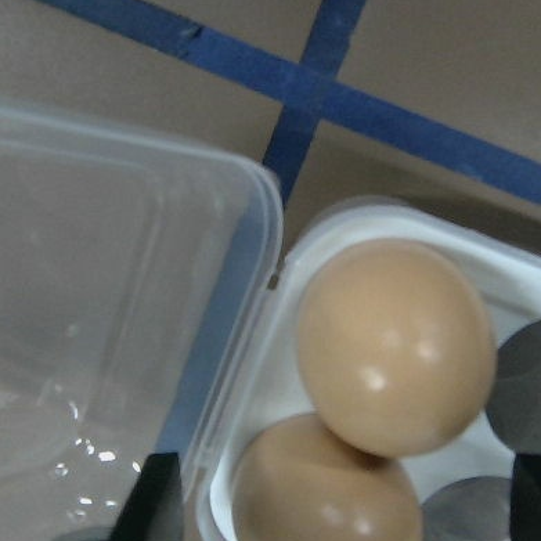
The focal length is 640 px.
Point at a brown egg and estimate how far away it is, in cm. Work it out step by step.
Position in the image: (327, 516)
Opposite edges: (233, 508), (418, 508)
Span in the image = 418 - 233 = 185 px
Physical span ≈ 4.1 cm
Distance = focal length × physical span / span in the image = 640 × 4.1 / 185 = 14.2 cm
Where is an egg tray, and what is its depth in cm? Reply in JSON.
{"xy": [523, 288], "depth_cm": 14.2}
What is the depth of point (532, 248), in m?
0.17
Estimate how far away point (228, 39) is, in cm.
16.3
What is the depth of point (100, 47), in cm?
16.5
